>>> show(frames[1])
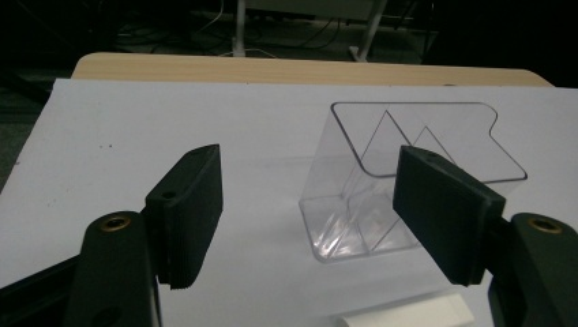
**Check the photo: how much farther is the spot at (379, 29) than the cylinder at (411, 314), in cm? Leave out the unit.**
206.1

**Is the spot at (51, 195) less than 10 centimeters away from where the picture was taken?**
nope

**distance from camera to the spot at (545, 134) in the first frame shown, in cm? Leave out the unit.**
40.0

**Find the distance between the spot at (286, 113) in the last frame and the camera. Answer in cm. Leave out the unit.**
33.8

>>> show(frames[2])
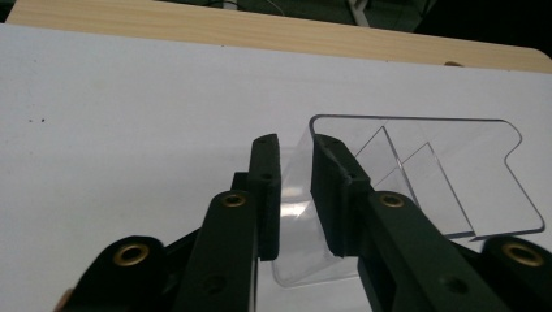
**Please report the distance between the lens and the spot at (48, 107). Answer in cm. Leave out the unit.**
21.5

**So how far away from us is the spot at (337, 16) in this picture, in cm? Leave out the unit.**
160.4

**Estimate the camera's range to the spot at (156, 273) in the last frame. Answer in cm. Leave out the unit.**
5.9

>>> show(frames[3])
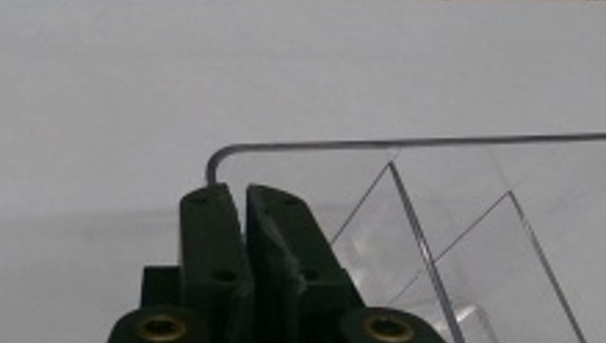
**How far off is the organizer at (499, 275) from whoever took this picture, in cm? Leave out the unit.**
25.7

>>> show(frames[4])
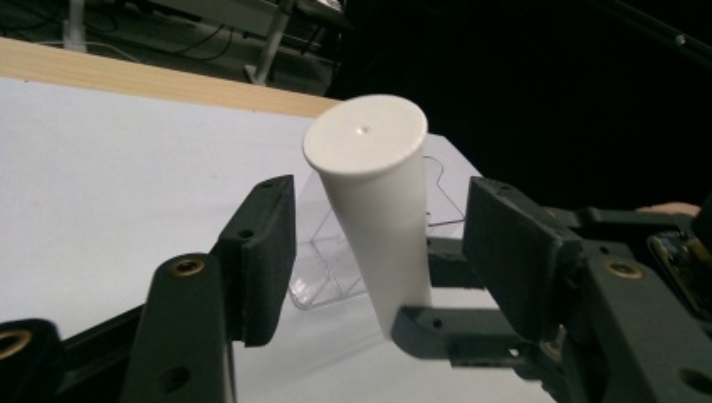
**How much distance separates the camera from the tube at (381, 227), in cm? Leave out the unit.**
10.2

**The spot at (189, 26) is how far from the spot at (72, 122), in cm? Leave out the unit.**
196.7

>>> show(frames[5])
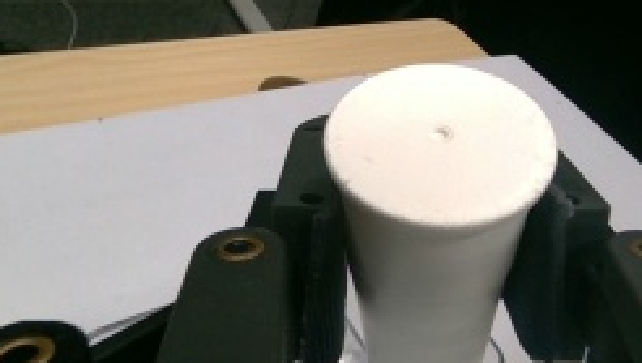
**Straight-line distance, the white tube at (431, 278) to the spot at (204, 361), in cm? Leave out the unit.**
3.9

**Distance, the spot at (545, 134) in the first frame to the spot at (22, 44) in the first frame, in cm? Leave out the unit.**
159.4

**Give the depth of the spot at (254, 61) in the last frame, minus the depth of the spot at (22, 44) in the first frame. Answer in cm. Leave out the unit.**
-65.0

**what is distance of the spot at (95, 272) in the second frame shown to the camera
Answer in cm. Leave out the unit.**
5.6

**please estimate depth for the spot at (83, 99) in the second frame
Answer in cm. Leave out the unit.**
22.5

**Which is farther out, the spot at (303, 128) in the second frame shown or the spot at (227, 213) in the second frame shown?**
spot at (303, 128) in the second frame shown

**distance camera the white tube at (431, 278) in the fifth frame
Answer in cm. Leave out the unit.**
8.4

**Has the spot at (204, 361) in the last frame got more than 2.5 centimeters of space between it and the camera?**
yep

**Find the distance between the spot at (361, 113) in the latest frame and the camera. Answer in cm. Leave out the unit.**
8.9

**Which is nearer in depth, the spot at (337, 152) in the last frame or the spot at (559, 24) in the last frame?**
spot at (337, 152) in the last frame

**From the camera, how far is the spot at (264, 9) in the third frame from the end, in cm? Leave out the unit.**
31.3

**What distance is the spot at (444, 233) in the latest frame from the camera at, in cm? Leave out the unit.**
7.6

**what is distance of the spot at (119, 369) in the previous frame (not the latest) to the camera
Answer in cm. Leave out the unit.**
6.4

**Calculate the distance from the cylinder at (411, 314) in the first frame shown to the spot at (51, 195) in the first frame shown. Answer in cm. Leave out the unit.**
27.0

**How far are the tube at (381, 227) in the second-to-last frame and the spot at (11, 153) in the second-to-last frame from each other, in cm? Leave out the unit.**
28.0

